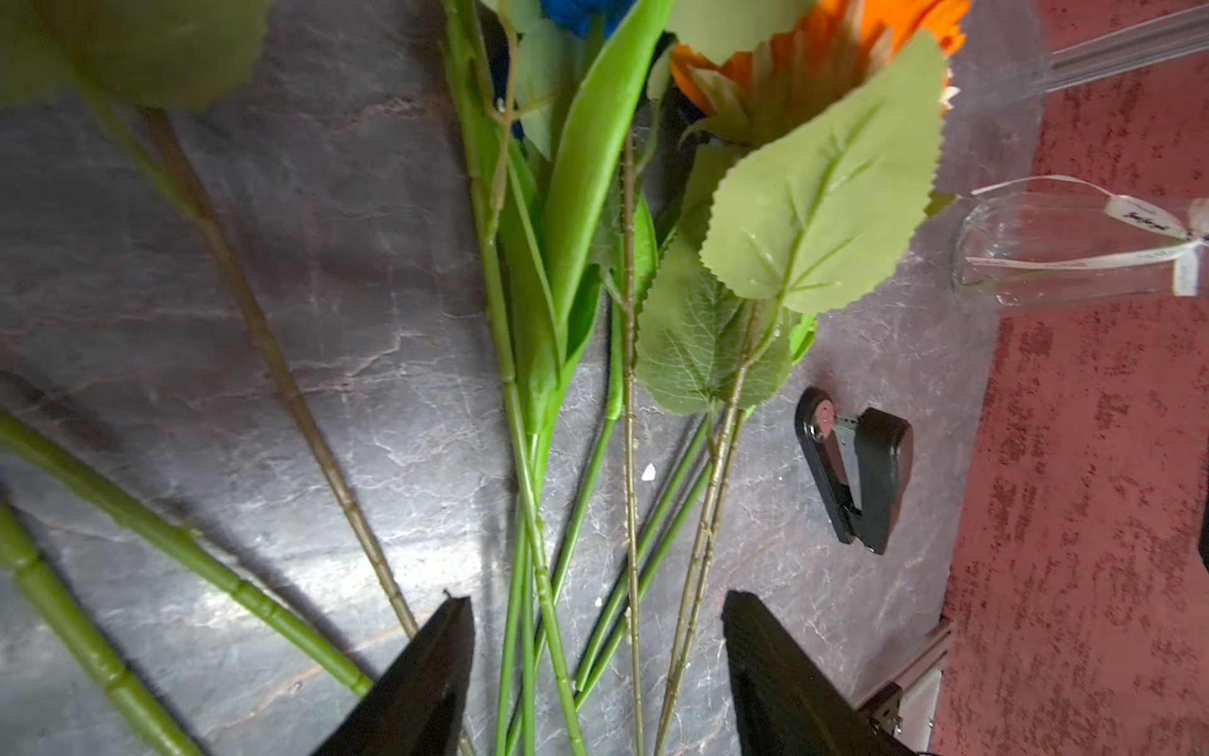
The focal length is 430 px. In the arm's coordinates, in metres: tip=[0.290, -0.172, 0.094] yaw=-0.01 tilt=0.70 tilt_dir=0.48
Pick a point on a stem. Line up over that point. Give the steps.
Stem: at (132, 707)
Spot straight below the gripper: (469, 488)
Gap right in the image: about -0.093 m
Gap up in the image: about -0.032 m
Image right, in the arm's axes = (cos(yaw), sin(yaw)) = (cos(-0.01), sin(-0.01)) = (1.000, -0.010)
Image up, in the arm's axes = (-sin(yaw), cos(yaw)) = (0.010, 1.000)
Move = gap right * image right + gap up * image up = -0.093 * (1.000, -0.010) + (-0.032) * (0.010, 1.000) = (-0.093, -0.031) m
New position = tip + move = (0.290, -0.172) + (-0.093, -0.031) = (0.197, -0.203) m
Length of the move = sqrt((-0.093)^2 + (-0.031)^2) = 0.098 m
Lined up already (within 0.02 m)? 0.098 >= 0.02, so no
